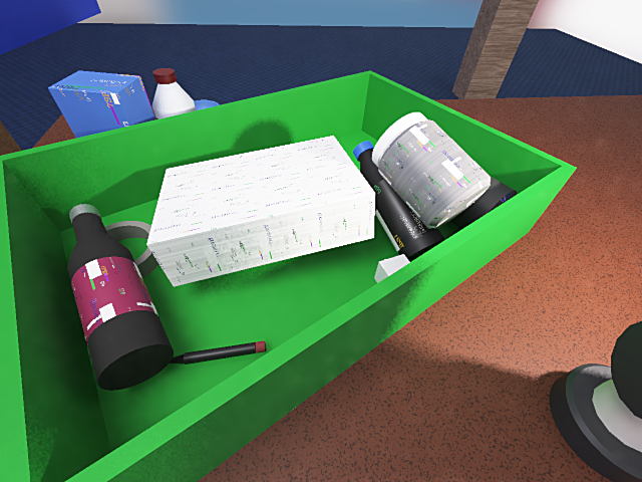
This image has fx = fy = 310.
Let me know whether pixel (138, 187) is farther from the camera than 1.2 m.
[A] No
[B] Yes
[A]
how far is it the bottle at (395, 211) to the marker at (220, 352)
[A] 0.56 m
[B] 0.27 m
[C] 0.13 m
[B]
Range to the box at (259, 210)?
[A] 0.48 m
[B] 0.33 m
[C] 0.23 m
[B]
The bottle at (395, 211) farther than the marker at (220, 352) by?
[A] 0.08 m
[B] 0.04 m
[A]
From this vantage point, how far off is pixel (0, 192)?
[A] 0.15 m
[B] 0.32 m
[B]
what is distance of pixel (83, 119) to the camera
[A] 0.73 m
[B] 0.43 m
[B]
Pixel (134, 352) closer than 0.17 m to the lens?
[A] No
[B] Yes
[A]
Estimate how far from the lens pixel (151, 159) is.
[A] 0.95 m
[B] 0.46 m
[B]
